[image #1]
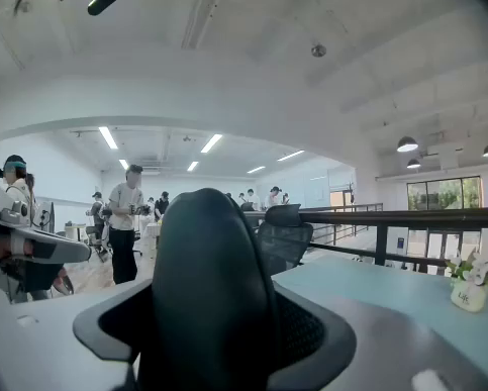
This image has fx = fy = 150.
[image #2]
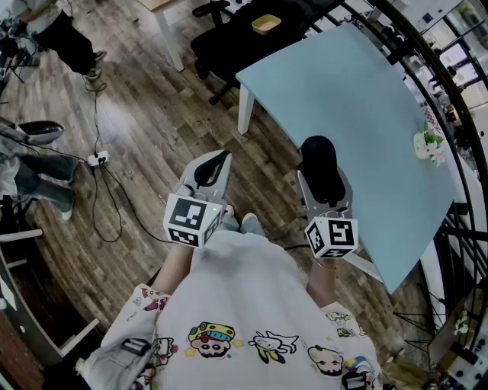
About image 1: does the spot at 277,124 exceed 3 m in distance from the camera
No.
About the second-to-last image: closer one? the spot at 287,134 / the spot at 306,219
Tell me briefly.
Pretty sure it's the spot at 306,219.
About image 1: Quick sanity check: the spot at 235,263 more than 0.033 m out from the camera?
Yes.
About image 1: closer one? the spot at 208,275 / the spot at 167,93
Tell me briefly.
It's the spot at 208,275.
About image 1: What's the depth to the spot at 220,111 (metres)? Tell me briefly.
Approximately 1.84 m.
